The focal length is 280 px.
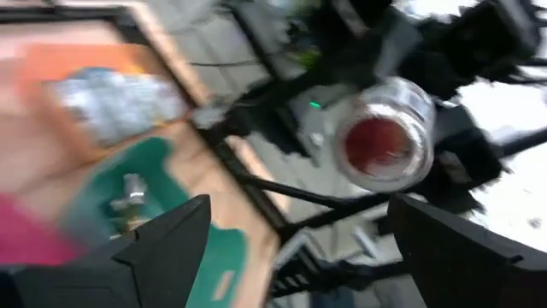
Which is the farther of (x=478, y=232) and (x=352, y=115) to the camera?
(x=352, y=115)

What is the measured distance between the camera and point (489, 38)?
186 mm

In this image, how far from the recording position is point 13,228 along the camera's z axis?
1.063ft

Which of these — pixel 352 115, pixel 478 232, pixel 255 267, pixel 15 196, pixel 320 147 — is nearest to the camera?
pixel 478 232

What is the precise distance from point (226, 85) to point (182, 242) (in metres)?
2.900

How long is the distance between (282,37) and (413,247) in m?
1.345

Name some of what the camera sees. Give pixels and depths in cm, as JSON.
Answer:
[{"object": "red lid", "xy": [385, 141], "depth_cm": 11.6}]

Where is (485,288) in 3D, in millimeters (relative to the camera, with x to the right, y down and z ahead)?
(49, 31, 64)

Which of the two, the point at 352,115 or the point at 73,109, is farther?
the point at 73,109

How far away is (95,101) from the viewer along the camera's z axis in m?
0.436

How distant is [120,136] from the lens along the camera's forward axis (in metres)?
0.455

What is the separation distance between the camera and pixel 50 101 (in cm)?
40.3

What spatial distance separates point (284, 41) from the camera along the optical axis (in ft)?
4.224

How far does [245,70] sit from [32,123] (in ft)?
9.529

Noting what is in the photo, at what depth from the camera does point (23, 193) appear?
366mm

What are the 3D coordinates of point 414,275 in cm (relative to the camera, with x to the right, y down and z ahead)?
(4.6, 3.9, 9.1)

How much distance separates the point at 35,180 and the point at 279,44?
1061mm

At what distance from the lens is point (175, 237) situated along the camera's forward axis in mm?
76
